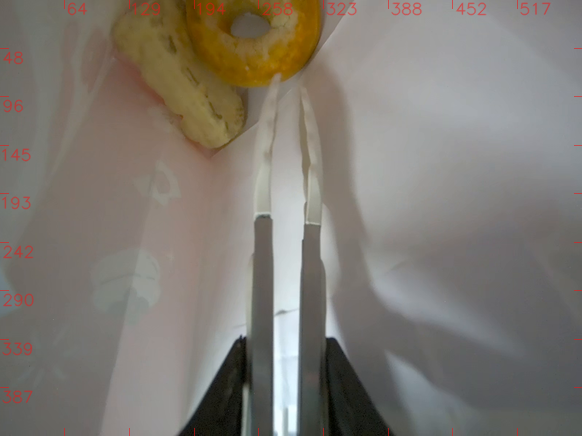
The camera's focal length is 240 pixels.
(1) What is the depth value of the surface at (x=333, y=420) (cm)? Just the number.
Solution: 7.5
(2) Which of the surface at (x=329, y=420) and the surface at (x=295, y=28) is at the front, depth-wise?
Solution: surface at (x=329, y=420)
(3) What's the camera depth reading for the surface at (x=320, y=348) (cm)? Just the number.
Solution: 9.0
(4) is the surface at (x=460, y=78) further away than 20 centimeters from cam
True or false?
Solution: False
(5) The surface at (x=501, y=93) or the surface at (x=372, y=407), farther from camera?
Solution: surface at (x=501, y=93)
